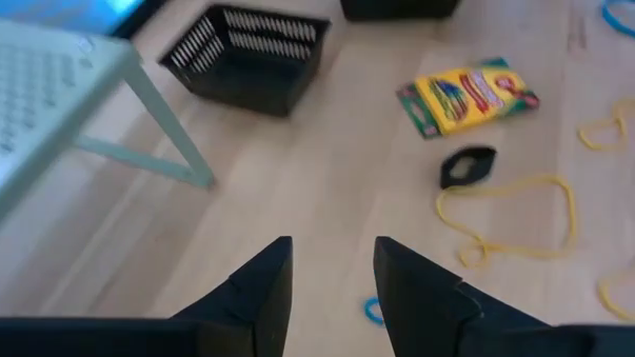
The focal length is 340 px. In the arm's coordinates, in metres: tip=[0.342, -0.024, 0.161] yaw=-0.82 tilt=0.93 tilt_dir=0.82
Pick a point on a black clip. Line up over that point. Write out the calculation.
Black clip: at (469, 166)
Spot straight below the gripper: (338, 344)
Offset right in the picture: about 0.121 m
Offset up in the picture: about 0.136 m
Picture right, in the arm's axes = (cos(yaw), sin(yaw)) = (cos(-0.82), sin(-0.82)) = (0.682, -0.731)
Picture up, in the arm's axes = (-sin(yaw), cos(yaw)) = (0.731, 0.682)
Move = offset right * picture right + offset up * picture up = 0.121 * (0.682, -0.731) + 0.136 * (0.731, 0.682) = (0.182, 0.004) m
Goal = tip + move = (0.342, -0.024) + (0.182, 0.004) = (0.524, -0.020) m
Length of the move = sqrt(0.182^2 + 0.004^2) = 0.182 m
Lined up to begin with (within 0.02 m)? 0.182 >= 0.02, so no
